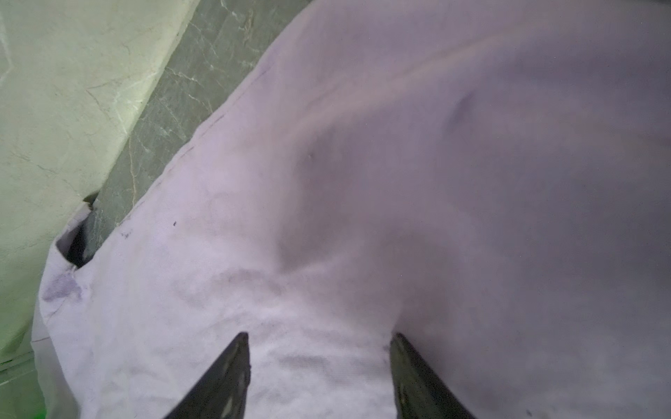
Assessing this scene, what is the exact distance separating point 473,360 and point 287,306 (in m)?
0.082

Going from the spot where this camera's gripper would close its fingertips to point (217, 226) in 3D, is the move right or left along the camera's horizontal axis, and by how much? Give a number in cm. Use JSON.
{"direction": "left", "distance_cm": 6.2}

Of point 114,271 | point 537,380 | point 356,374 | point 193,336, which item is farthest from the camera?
point 114,271

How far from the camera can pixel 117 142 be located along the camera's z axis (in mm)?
226

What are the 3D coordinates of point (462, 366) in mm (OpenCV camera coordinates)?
(52, 53, 86)

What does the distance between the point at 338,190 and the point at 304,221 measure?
23 millimetres

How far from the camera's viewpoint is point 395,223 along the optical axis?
0.309 feet

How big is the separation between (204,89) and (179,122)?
0.030 m

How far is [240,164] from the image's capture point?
0.132m

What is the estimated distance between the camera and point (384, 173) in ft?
0.312

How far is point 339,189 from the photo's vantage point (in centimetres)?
10.5

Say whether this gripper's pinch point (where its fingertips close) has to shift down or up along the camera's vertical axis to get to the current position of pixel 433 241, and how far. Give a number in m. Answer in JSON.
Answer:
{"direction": "up", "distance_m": 0.040}

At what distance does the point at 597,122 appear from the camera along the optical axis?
66mm

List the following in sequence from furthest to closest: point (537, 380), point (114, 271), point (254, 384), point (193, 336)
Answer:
point (114, 271) → point (193, 336) → point (254, 384) → point (537, 380)

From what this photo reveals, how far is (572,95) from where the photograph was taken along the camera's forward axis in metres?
0.068

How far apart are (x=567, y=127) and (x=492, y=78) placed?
25 millimetres

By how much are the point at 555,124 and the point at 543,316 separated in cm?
5.6

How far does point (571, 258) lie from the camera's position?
0.070 metres

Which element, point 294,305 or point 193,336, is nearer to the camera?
point 294,305

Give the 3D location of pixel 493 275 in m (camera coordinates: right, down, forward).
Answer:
(0.059, 0.021, 0.080)

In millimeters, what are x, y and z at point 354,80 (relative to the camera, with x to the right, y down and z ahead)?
(14, -51, 99)

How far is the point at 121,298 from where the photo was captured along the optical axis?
0.210m

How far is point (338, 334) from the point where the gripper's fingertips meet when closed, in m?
0.018

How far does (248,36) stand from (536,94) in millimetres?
129

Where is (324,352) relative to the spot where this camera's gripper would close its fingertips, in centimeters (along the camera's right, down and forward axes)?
(0.3, 1.4, 1.9)

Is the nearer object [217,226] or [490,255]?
[490,255]

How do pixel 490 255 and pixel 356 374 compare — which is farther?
pixel 356 374
